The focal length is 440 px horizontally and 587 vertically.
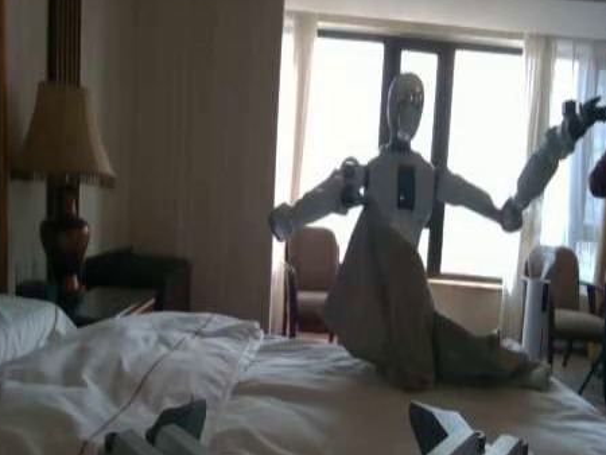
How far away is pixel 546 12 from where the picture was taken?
12.264 ft

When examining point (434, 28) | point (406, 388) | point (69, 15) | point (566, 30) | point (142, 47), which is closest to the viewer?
point (406, 388)

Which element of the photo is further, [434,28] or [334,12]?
[434,28]

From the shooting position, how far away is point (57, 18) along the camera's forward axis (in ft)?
7.402

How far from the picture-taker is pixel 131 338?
117.4cm

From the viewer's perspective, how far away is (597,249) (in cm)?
454.5

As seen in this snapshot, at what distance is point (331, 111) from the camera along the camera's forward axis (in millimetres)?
4707

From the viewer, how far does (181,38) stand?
135.43 inches

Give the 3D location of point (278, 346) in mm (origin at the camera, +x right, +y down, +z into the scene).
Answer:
(-89, 314, 1519)

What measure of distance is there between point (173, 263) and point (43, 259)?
1.114 meters

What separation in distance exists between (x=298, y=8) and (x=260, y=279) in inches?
73.65

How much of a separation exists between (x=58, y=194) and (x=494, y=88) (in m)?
4.362

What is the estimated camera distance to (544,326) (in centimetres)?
334.1

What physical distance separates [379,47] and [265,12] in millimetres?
1664

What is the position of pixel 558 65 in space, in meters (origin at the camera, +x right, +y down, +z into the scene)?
(2.613, -1.241, 4.668)

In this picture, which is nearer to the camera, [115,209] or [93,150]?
[93,150]

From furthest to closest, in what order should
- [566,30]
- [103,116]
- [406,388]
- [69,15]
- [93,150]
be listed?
[566,30], [103,116], [69,15], [93,150], [406,388]

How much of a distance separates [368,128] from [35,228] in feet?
11.154

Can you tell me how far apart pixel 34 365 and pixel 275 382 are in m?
0.582

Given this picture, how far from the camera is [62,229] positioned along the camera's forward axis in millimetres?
1933

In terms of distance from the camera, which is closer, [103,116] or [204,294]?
[103,116]

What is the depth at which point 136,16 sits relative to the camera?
3.372 metres

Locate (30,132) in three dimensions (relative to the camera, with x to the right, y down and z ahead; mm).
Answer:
(-1184, -308, 1873)
